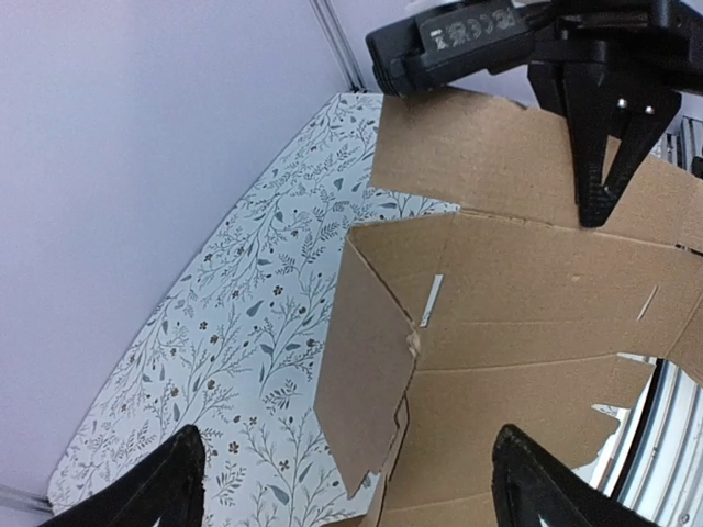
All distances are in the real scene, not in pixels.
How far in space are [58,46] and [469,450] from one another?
0.687 meters

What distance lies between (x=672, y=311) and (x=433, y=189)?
0.229 m

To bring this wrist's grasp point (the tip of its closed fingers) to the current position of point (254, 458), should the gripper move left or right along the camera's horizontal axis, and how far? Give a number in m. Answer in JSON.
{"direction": "left", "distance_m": 0.117}

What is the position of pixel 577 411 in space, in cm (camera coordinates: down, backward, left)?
(11.4, -22.8, -17.1)

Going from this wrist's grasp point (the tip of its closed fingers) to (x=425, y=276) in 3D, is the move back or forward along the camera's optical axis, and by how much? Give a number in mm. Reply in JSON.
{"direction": "forward", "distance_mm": 74}

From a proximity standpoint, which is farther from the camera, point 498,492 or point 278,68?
point 278,68

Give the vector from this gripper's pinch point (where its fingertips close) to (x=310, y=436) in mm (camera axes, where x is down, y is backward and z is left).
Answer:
(157, -312, 45)

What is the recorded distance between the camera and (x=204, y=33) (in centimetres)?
55.1

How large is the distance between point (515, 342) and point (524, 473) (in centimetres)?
13.2

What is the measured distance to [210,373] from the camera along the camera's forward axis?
507 mm

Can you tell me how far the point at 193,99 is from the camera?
58.5cm

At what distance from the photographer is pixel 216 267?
634 millimetres

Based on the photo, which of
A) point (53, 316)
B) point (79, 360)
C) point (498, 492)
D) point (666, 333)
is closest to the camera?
point (498, 492)

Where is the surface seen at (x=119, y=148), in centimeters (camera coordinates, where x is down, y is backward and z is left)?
(-17.5, -50.8, 36.8)

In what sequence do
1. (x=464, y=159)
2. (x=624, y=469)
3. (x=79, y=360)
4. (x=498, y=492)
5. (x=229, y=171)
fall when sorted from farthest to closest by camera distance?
(x=229, y=171) > (x=79, y=360) > (x=624, y=469) > (x=464, y=159) > (x=498, y=492)

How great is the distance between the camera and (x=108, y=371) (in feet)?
1.912

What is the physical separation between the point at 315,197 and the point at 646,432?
1.941 feet

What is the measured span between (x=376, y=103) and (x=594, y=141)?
0.690 metres

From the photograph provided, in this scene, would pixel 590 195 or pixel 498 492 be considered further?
pixel 590 195

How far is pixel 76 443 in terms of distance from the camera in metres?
0.519

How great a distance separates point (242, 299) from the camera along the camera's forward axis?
56.9cm

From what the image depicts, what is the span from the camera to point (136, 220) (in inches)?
22.40

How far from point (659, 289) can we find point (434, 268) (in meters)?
0.177

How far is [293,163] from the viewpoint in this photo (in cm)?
73.4

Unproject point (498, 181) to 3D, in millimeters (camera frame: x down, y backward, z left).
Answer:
(-32, -147, -63)

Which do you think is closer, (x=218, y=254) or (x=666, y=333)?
(x=666, y=333)

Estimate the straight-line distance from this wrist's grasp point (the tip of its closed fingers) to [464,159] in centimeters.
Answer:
11.4
